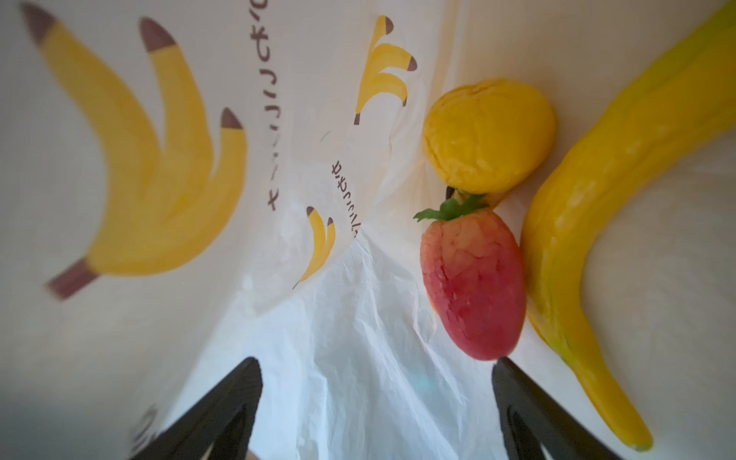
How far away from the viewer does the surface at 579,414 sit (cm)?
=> It's about 15.1 cm away.
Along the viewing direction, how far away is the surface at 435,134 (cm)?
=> 12.9 cm from the camera.
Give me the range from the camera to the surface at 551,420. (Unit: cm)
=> Close to 6.1 cm.
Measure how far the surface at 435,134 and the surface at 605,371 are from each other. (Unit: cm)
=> I'd say 13.5 cm.
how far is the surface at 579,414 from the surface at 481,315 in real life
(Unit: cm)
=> About 9.9 cm apart.
